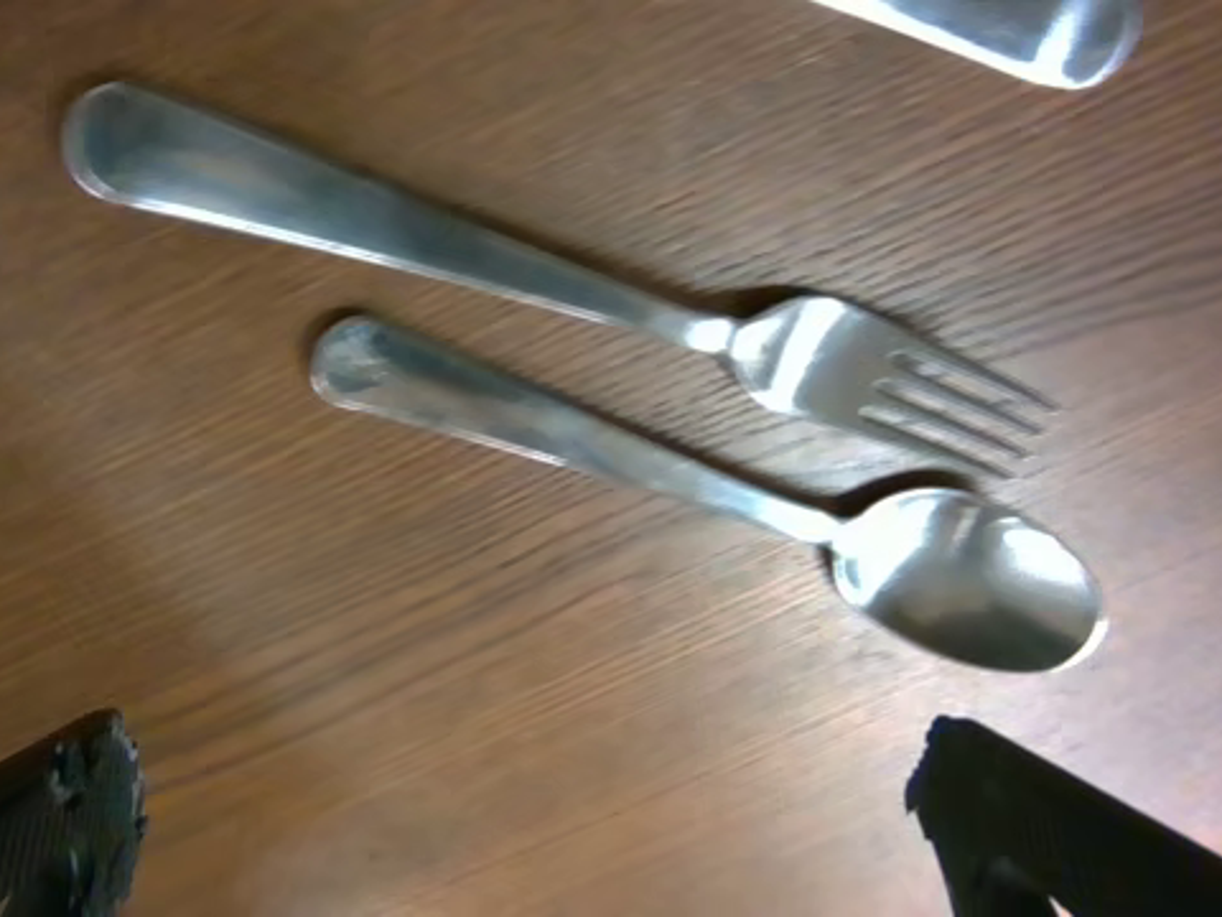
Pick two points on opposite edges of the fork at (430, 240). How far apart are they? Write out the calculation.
Real size ≈ 21.2 cm
Edges: (65, 129), (1037, 425)
Apparent size = √((1037 − 65)² + (425 − 129)²) = 1016 px
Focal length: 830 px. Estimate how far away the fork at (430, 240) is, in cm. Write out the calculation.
Depth = focal length × real size ÷ apparent size = 830 × 21.2 ÷ 1016 = 17.3 cm
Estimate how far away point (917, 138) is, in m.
0.16
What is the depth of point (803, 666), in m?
0.22
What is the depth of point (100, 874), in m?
0.09
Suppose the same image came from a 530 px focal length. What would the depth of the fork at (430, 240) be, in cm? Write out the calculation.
Depth = focal length × real size ÷ apparent size = 530 × 21.2 ÷ 1016 = 11.1 cm
